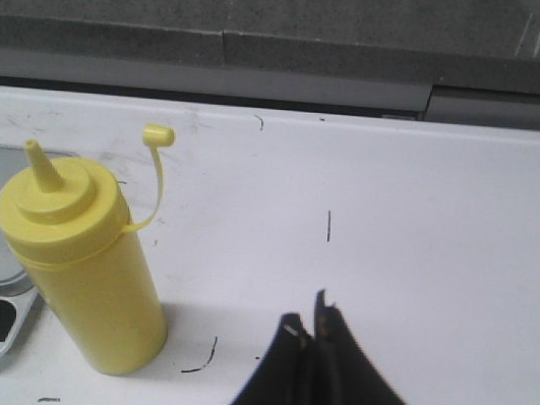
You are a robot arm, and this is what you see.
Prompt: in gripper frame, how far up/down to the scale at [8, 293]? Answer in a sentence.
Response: Move the gripper 11.4 cm down.

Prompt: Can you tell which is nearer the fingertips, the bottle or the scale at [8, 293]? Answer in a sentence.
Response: Go with the bottle.

